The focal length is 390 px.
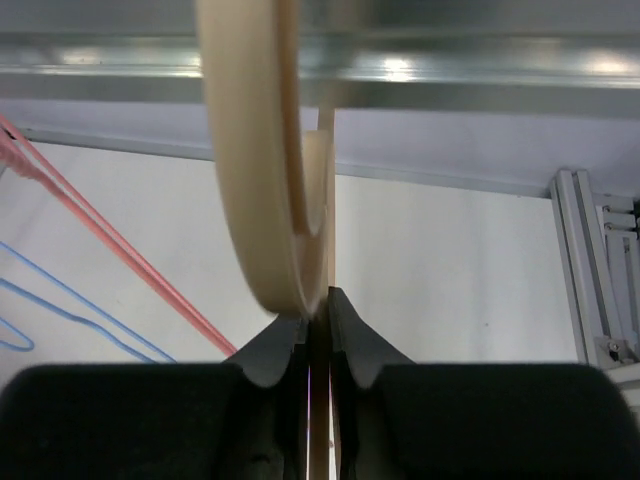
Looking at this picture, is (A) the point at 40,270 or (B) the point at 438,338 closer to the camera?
(B) the point at 438,338

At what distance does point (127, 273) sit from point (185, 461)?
2.168 feet

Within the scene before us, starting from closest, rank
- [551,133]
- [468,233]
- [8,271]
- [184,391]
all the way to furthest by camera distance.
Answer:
[184,391] → [551,133] → [468,233] → [8,271]

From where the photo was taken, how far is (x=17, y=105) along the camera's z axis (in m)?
0.726

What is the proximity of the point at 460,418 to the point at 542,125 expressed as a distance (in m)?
0.576

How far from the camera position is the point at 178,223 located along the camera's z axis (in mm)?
649

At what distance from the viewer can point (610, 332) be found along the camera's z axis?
1.538 feet

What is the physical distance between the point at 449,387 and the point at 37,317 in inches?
29.03

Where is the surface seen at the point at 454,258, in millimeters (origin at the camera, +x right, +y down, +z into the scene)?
(191, 21, 572)

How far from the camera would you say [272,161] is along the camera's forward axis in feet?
0.138

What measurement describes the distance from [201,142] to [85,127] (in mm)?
243

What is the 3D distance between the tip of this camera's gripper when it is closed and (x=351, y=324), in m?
0.047

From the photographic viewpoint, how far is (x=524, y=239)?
22.60 inches

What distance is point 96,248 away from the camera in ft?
2.118

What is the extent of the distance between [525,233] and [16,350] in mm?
774

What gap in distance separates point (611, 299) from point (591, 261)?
5.4cm

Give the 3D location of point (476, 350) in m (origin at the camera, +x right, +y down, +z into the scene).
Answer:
(0.201, 0.140, 0.515)

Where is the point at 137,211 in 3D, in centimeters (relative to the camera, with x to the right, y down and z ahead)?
(-32.0, -5.6, 66.9)

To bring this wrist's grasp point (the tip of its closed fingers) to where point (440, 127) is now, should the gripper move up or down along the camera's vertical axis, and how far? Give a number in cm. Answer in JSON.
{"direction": "up", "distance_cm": 18.4}

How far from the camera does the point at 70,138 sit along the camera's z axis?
2.493 ft

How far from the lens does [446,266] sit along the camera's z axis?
568 millimetres

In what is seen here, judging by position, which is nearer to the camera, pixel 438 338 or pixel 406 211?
pixel 438 338

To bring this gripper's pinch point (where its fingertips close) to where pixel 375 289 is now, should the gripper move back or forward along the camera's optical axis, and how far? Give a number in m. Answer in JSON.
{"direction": "forward", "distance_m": 0.415}

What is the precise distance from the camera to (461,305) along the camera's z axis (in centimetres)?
54.2

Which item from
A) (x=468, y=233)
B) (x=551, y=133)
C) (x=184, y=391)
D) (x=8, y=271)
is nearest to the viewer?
(x=184, y=391)

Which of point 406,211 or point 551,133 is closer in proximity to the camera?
point 551,133

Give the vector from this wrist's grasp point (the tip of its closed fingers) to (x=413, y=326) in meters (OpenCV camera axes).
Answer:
(0.124, 0.093, 0.387)
